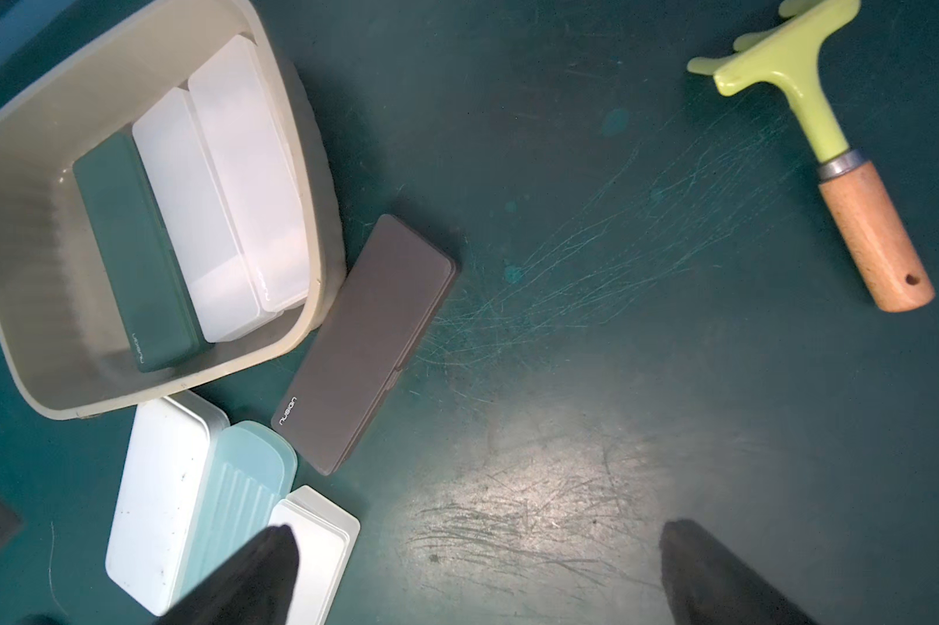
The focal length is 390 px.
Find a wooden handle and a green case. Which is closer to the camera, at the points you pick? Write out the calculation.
Wooden handle: pixel (857, 199), depth ≈ 21.3 cm
Green case: pixel (139, 258), depth ≈ 34.5 cm
Compare the depths: 21.3 < 34.5
Closer to the camera: wooden handle
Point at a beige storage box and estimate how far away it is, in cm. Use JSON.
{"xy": [49, 294], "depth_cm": 38.6}
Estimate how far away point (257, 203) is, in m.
0.307
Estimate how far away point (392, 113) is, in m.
0.305
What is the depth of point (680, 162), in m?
0.257
